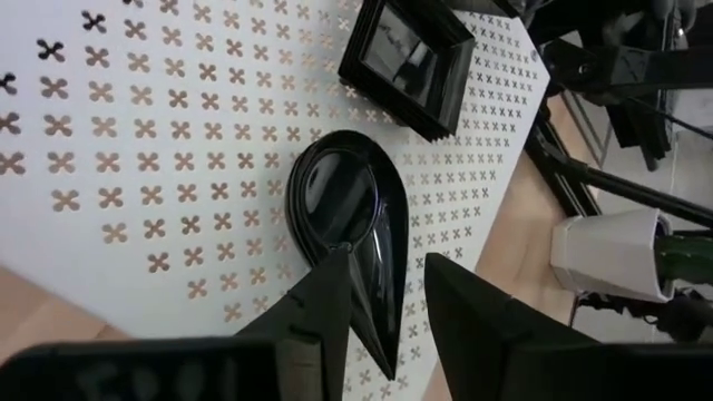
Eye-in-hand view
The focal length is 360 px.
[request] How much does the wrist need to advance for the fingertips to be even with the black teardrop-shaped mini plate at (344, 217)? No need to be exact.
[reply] Something like 4 centimetres.
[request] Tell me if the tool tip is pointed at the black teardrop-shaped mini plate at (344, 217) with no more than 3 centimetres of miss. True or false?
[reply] True
